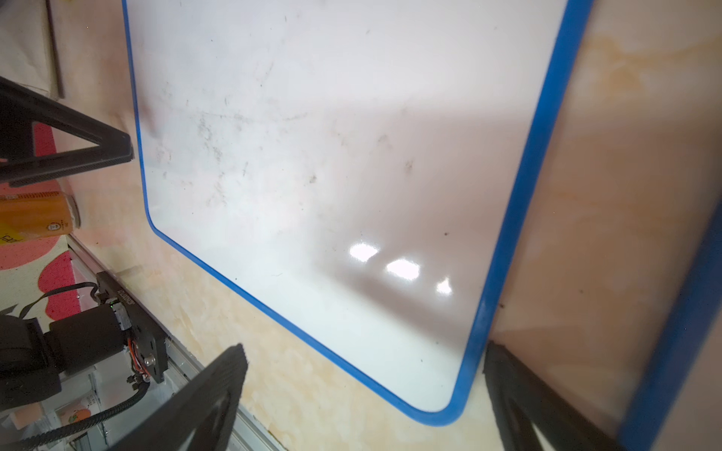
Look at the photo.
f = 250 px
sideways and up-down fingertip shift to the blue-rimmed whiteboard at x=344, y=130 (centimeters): left: 0.8, up: 7.1
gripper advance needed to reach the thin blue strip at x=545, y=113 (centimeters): 2.1
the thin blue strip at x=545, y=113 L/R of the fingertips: right
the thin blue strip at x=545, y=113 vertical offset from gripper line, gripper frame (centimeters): up: 8.1
